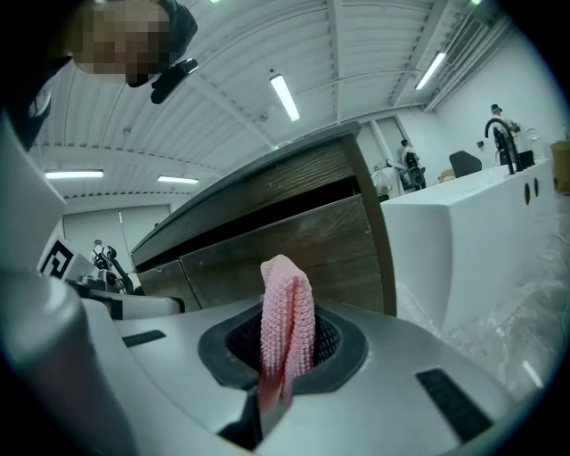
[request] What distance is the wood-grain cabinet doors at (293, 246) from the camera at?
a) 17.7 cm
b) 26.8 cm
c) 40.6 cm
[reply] a
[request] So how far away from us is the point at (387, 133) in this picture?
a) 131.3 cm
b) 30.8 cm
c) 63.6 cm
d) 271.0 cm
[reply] d
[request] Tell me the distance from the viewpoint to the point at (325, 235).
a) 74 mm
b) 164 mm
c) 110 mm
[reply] b
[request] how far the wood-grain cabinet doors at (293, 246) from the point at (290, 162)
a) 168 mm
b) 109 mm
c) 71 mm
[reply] b
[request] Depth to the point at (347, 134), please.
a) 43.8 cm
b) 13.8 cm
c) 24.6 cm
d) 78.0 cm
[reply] b
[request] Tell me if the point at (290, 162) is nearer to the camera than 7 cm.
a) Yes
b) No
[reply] b
